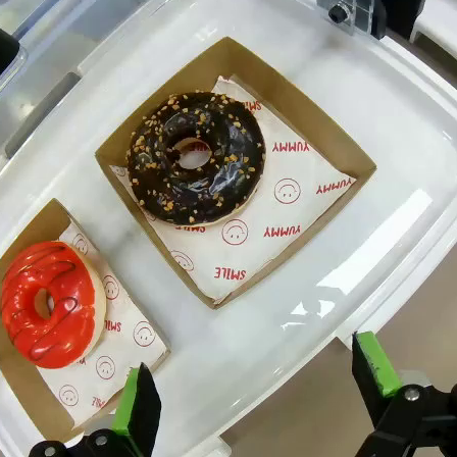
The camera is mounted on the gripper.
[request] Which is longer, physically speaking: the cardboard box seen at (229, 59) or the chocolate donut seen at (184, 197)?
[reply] cardboard box
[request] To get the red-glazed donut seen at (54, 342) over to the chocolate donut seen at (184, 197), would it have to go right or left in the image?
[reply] right
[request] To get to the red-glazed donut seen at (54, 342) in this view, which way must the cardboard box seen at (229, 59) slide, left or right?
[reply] left
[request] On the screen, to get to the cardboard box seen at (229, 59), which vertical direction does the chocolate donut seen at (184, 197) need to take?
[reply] up
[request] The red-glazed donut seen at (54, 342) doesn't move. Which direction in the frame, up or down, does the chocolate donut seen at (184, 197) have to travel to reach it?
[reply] down
